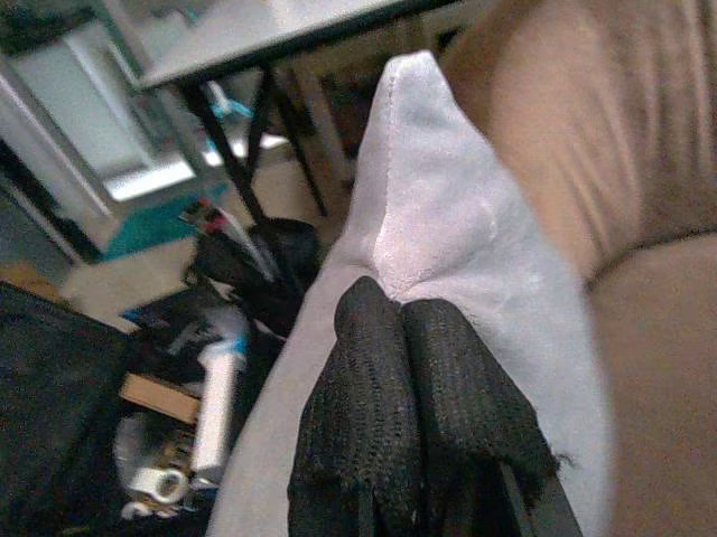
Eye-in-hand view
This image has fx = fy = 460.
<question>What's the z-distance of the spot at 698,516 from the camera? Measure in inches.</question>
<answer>15.1 in</answer>
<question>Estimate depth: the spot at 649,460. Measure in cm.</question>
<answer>42.2 cm</answer>
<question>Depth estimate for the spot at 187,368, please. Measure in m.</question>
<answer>1.086 m</answer>
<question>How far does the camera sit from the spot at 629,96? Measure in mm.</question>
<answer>541 mm</answer>
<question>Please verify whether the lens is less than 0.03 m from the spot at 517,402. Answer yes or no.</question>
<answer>no</answer>
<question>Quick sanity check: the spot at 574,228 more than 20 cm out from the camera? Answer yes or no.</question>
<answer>yes</answer>
